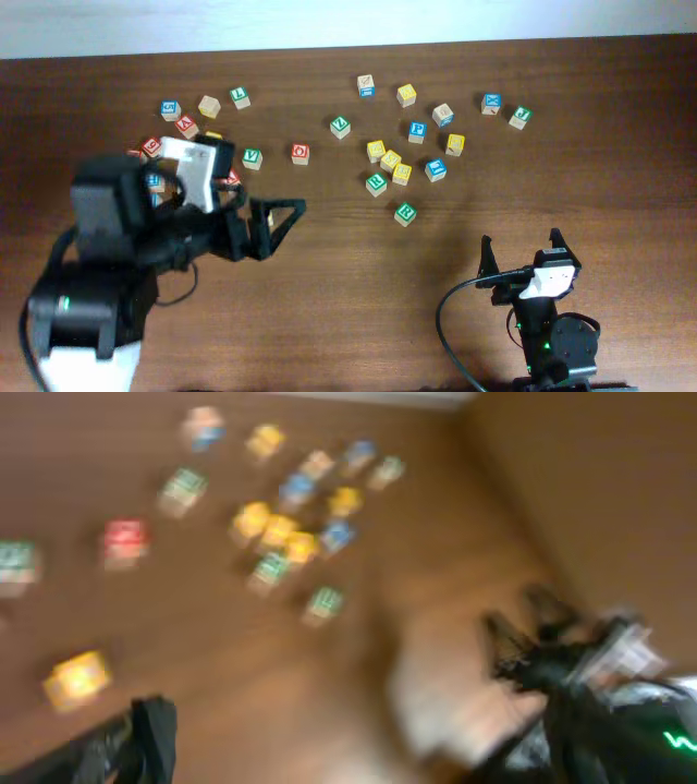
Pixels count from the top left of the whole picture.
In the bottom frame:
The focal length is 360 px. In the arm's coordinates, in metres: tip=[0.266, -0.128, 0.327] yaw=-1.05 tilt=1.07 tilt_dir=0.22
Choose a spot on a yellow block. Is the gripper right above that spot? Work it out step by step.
Yellow block: pixel (76, 677)
Where the gripper would land: (184, 774)
Error right in the picture ≈ -0.118 m
Error up in the picture ≈ 0.080 m
Picture right, in the arm's axes = (cos(yaw), sin(yaw)) = (cos(-1.05), sin(-1.05)) = (0.498, -0.867)
Picture up, in the arm's axes = (-sin(yaw), cos(yaw)) = (0.867, 0.498)
Move = error right × picture right + error up × picture up = -0.118 × (0.498, -0.867) + 0.080 × (0.867, 0.498) = (0.011, 0.142) m
New position = tip + move = (0.266, -0.128) + (0.011, 0.142) = (0.277, 0.014) m
Length of the move = √(0.011² + 0.142²) = 0.142 m
Lined up (within 0.02 m)? 0.142 ≥ 0.02, so no
